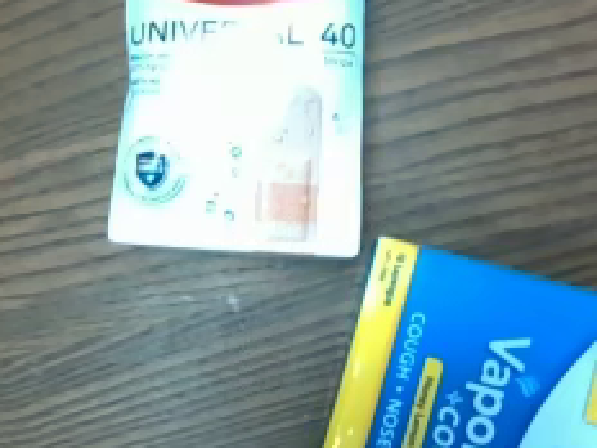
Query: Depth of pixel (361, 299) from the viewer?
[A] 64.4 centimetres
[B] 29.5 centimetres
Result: B
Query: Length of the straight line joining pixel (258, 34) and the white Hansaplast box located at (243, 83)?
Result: 1.6 centimetres
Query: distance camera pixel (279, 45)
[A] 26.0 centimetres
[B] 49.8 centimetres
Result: A
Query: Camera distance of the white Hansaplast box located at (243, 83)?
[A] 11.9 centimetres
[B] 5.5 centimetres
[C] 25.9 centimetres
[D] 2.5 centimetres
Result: C
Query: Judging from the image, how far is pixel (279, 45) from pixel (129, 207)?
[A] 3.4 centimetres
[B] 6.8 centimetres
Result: B
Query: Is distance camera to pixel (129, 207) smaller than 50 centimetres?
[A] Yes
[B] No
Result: A
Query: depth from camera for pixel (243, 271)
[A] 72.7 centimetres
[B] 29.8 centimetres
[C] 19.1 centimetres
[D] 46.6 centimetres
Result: B
